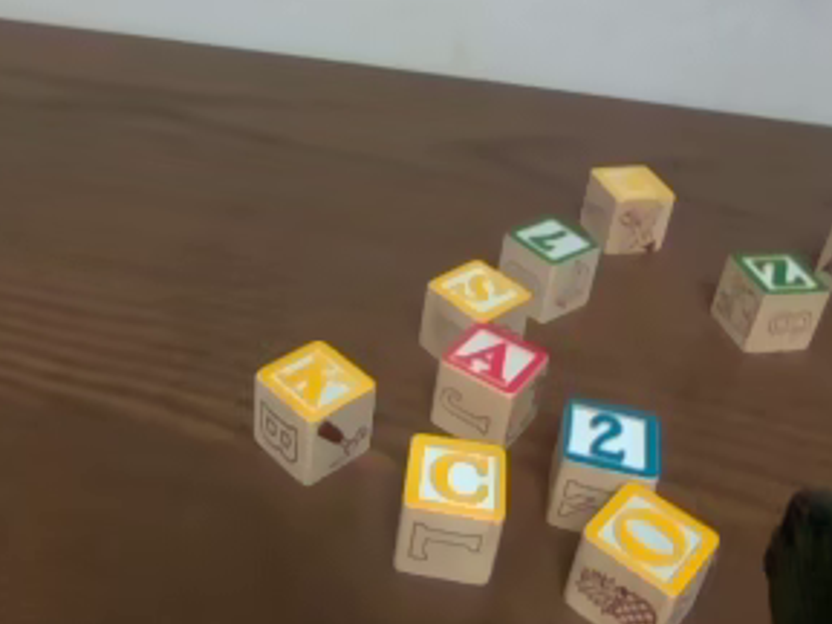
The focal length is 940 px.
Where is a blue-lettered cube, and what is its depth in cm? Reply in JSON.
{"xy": [608, 449], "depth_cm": 29.2}
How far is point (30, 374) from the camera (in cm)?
35.4
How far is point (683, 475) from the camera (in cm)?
32.5
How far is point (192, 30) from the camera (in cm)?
64.9
